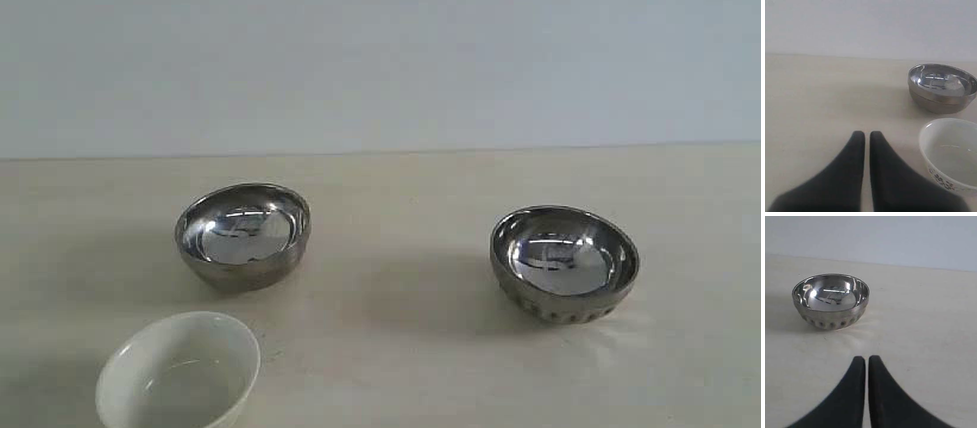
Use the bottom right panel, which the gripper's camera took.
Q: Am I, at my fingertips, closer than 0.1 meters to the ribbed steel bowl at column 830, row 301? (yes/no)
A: no
